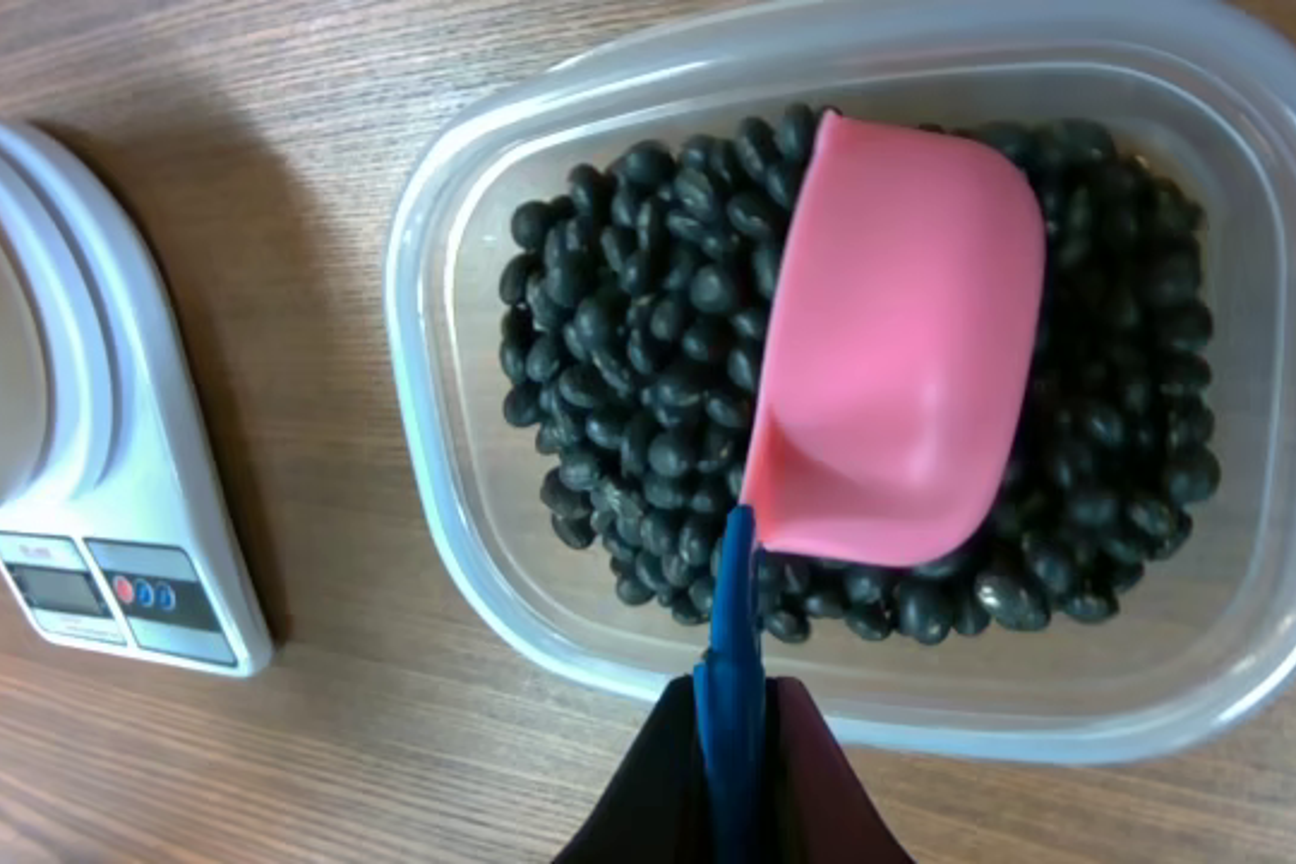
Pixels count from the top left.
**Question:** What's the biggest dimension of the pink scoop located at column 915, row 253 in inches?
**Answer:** 2.7 inches

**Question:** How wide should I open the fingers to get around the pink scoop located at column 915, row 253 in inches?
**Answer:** 1.6 inches

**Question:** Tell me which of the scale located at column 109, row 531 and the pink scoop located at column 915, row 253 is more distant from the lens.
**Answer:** the scale

